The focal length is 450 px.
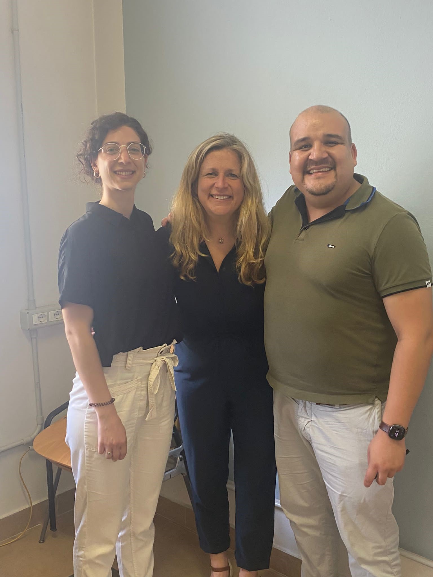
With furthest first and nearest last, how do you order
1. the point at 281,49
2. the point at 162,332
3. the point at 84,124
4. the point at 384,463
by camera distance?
the point at 84,124
the point at 281,49
the point at 162,332
the point at 384,463

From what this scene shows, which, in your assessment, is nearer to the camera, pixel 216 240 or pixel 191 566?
pixel 216 240

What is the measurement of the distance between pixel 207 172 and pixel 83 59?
1.24 metres

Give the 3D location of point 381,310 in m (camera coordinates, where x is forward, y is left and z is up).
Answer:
(1.24, -0.45, -0.06)

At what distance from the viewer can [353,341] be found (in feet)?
4.10

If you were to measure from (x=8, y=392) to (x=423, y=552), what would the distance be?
1.76 m

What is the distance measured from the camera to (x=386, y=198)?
4.11ft

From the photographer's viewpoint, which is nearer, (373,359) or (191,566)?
(373,359)

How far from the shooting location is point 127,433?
1326 mm

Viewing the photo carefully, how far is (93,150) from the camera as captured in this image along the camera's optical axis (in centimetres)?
136

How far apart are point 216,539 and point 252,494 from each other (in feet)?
0.84

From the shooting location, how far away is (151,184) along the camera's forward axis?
2229 mm

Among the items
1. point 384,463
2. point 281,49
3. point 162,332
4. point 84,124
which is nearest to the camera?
point 384,463

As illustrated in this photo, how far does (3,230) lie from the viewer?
1947 mm

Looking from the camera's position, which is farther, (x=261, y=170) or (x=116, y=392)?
(x=261, y=170)

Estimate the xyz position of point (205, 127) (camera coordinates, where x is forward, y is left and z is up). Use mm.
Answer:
(1974, 50, 709)

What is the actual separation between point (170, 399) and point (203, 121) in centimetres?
122

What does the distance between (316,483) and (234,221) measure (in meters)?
0.90

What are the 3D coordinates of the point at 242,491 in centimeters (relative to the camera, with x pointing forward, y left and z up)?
(156, -9, -70)

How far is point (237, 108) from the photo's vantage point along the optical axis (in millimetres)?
1849

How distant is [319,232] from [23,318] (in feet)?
4.63

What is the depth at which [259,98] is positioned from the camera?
1777 mm

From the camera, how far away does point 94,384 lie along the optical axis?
4.08 feet
